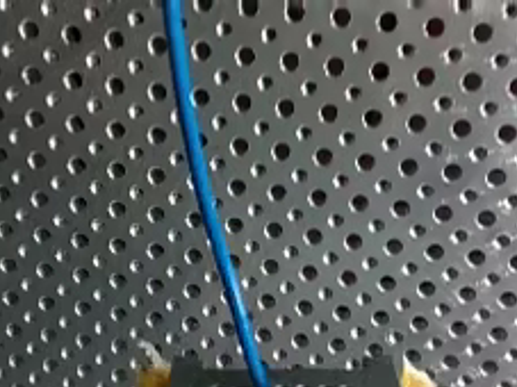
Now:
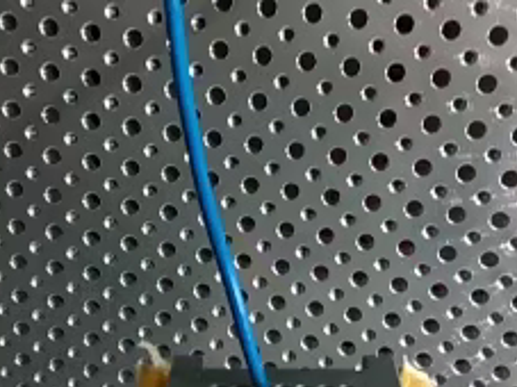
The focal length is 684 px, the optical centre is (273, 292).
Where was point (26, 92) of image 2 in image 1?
[5, 51]
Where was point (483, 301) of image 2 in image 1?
[480, 262]
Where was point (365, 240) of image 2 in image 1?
[358, 201]
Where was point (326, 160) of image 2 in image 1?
[317, 117]
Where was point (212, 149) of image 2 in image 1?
[200, 108]
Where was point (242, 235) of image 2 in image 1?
[232, 199]
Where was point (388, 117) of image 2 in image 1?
[380, 70]
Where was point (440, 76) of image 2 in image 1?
[434, 25]
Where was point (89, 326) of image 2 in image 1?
[80, 295]
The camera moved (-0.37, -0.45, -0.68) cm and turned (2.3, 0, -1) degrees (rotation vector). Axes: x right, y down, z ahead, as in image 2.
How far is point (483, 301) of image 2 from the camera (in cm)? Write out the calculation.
In image 1: (480, 262)
Lens distortion: small
Corrected for the turn = (480, 262) rotated by (-2.3, 0, 1) degrees = (480, 293)
Shift in y = 293 - 301 = -8 px, too small to triangulate
Depth by eye ~ 34.5 cm
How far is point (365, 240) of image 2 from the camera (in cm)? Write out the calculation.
In image 1: (358, 201)
Lens distortion: small
Corrected for the turn = (358, 201) rotated by (-2.3, 0, 1) degrees = (359, 230)
Shift in y = 230 - 240 = -10 px
Pixels from centre = 230 - 292 = -62 px
Depth = (focal length * move down - pixels from centre * move ahead) / shift = (684 * (-0.45) - (-62) * (-0.68)) / (-10) = (-307.8 - 42.16) / (-10) = -349.96 / (-10) = 35.0 cm
